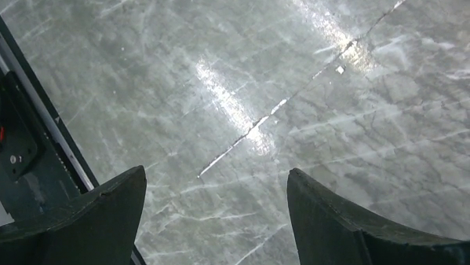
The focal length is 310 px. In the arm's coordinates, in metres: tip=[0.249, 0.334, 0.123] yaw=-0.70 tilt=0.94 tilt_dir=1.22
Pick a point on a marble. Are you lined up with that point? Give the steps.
Marble: at (224, 69)
Where the gripper would land if lowered vertically: (277, 158)
Error right in the picture ≈ -0.045 m
Error up in the picture ≈ 0.074 m
Picture right, in the arm's axes = (cos(yaw), sin(yaw)) = (cos(-0.70), sin(-0.70)) = (0.765, -0.644)
Picture up, in the arm's axes = (-sin(yaw), cos(yaw)) = (0.644, 0.765)
Move = error right × picture right + error up × picture up = -0.045 × (0.765, -0.644) + 0.074 × (0.644, 0.765) = (0.013, 0.086) m
New position = tip + move = (0.249, 0.334) + (0.013, 0.086) = (0.262, 0.420) m
Distance to move = √(0.013² + 0.086²) = 0.087 m
Lined up (within 0.02 m)? 0.087 ≥ 0.02, so no
